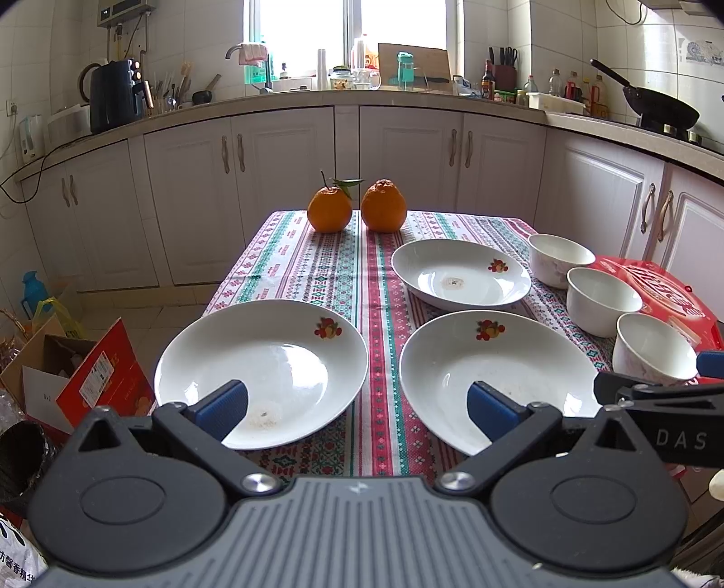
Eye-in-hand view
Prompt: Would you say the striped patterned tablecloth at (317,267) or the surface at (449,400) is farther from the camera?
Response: The striped patterned tablecloth at (317,267).

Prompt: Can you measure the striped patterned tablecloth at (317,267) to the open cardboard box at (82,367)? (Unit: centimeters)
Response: Around 59.2 cm, point to point.

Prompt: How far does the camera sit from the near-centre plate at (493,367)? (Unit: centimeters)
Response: 29.3 cm.

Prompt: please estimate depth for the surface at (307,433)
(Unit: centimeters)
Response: Its depth is about 20.8 cm.

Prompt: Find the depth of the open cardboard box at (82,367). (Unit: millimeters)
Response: The depth is 551 mm.

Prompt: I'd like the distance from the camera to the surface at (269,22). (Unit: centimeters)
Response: It's about 122.4 cm away.

